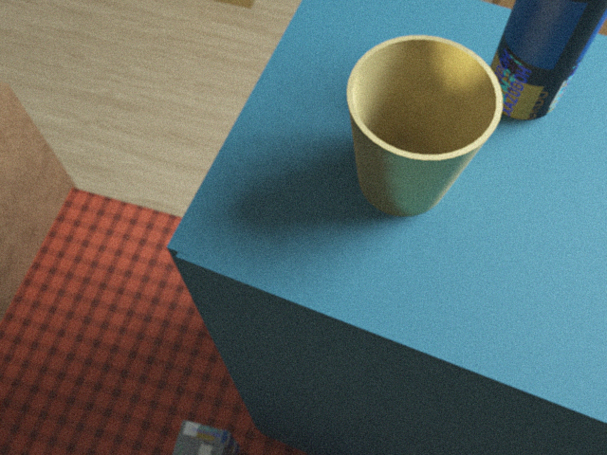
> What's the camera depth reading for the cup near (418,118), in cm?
41.4 centimetres from the camera.
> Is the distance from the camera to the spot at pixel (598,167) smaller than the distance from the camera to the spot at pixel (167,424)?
yep
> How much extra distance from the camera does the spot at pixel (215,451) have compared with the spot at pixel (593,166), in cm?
Depth difference is 49.2 centimetres.
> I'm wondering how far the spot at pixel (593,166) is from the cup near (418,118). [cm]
I get 12.7 centimetres.
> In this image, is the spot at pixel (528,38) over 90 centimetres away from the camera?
nope
